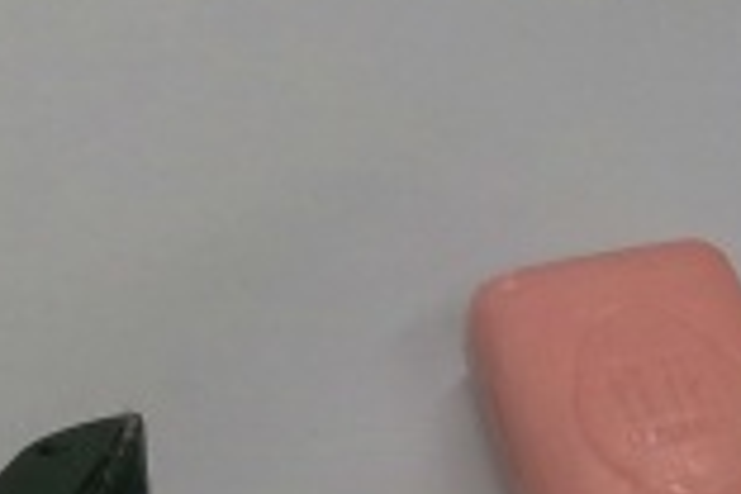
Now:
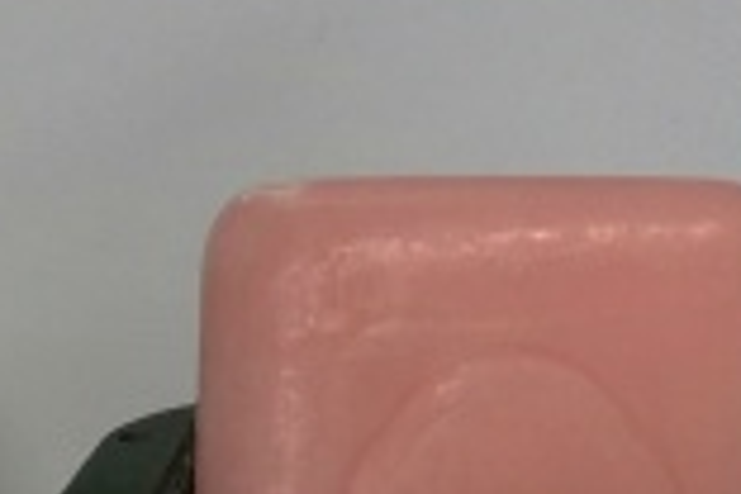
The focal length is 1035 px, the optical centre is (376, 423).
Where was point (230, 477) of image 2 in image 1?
moved
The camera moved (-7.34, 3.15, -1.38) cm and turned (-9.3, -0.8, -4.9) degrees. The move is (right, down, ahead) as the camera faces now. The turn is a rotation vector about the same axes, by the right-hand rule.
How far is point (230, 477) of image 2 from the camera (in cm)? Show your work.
In image 1: it moved, so can't triangulate
Depth: about 8.2 cm
